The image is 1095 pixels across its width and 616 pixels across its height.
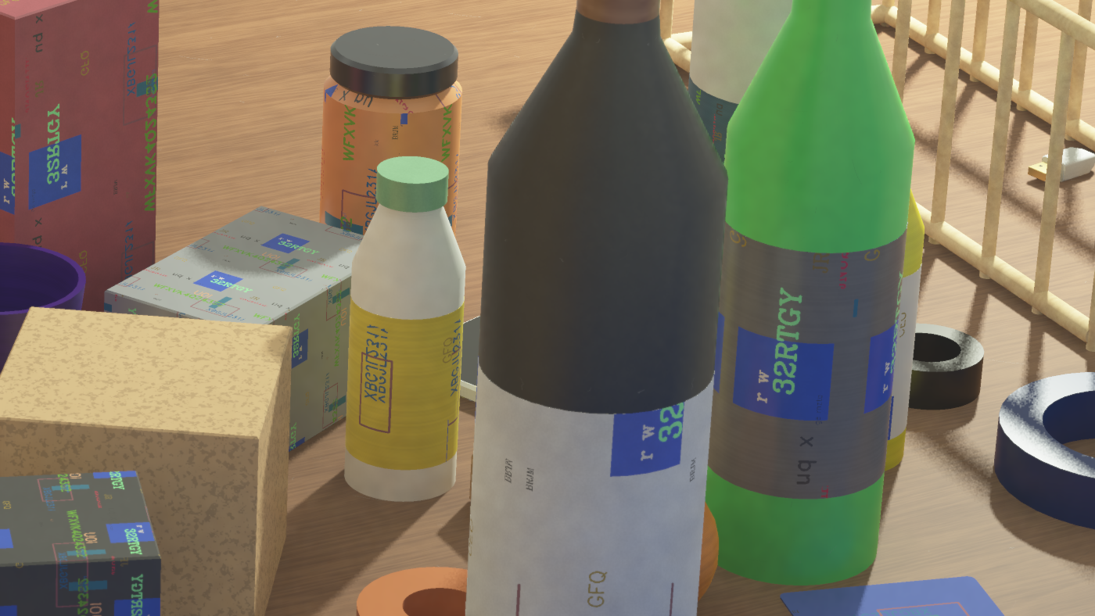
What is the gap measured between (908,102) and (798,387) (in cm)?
57.5

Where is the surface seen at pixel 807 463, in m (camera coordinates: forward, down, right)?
(1.778, 0.064, 0.106)

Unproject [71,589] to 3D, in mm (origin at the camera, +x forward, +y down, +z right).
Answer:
(1591, 103, -174)

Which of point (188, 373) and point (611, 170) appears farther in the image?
point (188, 373)

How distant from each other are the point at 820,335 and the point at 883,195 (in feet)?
0.21

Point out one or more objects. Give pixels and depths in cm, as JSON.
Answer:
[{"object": "plug", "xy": [1070, 166], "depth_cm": 221.9}]

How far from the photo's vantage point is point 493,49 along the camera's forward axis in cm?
235.4

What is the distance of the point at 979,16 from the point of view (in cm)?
233.2

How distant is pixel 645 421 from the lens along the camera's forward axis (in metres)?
1.59

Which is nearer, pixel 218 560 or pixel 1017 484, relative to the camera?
pixel 218 560

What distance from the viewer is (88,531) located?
1609 mm

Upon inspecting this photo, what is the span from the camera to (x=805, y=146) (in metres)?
1.73

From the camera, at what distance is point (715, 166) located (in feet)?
5.17

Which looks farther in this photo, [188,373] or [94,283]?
[94,283]

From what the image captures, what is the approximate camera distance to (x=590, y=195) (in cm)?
155.0

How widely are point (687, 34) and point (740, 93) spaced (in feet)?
1.57

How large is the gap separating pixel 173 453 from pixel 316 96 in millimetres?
616

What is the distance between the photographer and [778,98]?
1731 millimetres
